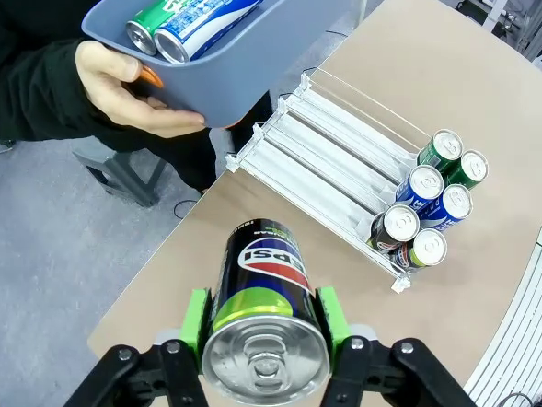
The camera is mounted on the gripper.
Question: I'm trying to figure out if the surface at x=332, y=134 or the surface at x=51, y=392 is closer to the camera. Which?
Answer: The surface at x=332, y=134 sits closer.

Question: Compared with the black can near x=262, y=276, is the surface at x=179, y=70 farther from the camera? Yes or no?
Answer: Yes.

Question: What's the distance to the surface at x=328, y=331 from the camera position, in millimetres?
Answer: 117 mm.

Question: Distance, the surface at x=179, y=70 to the black can near x=262, y=276, in millimetres?
Answer: Straight line: 196 mm.

Question: what's the real distance the surface at x=332, y=134 to the surface at x=283, y=253
(Unit: millimetres)
Answer: approx 491 mm

Question: At what distance from the camera does the surface at x=360, y=287 appear, in millimetres?
Answer: I'd estimate 528 mm.

Question: How far back from the lens is the surface at x=283, y=253, in millimetres?
Answer: Close to 154 mm.

